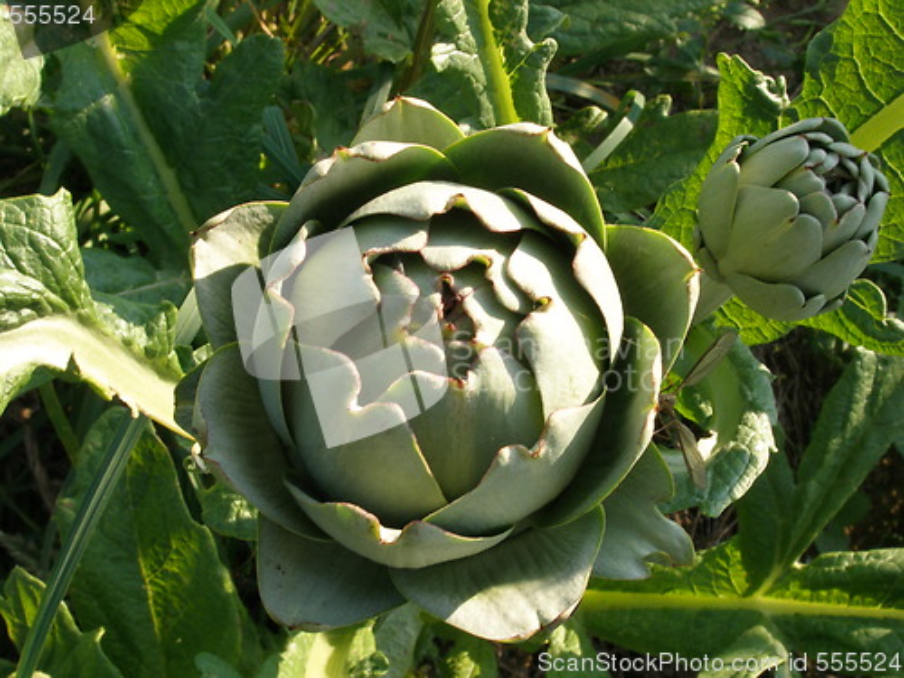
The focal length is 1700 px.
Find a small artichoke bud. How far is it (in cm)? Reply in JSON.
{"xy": [791, 217], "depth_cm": 41.4}
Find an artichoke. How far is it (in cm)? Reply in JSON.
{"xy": [440, 378], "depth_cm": 36.8}
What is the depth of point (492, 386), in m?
0.376
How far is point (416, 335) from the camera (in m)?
0.376
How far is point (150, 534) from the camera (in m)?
0.478
